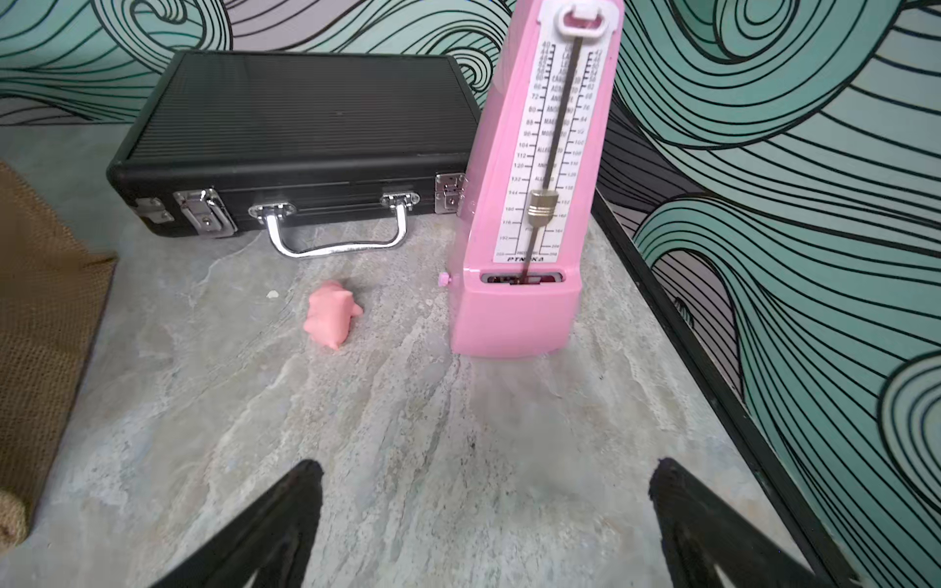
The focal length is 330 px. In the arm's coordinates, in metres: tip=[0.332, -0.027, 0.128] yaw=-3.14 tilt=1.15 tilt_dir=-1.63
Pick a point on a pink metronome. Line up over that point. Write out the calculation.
Pink metronome: at (530, 178)
Where the gripper would land: (449, 529)
Gap right in the picture ~ 0.027 m
Gap up in the picture ~ 0.141 m
Picture right, in the arm's axes = (cos(yaw), sin(yaw)) = (cos(-3.14), sin(-3.14)) = (-1.000, -0.002)
Picture up, in the arm's axes = (-sin(yaw), cos(yaw)) = (0.002, -1.000)
Move = gap right * picture right + gap up * picture up = 0.027 * (-1.000, -0.002) + 0.141 * (0.002, -1.000) = (-0.027, -0.141) m
Target = tip + move = (0.332, -0.027) + (-0.027, -0.141) = (0.305, -0.168) m
Length of the move = sqrt((-0.027)**2 + (-0.141)**2) = 0.144 m
Lined up before moving (within 0.02 m)? 0.144 >= 0.02, so no
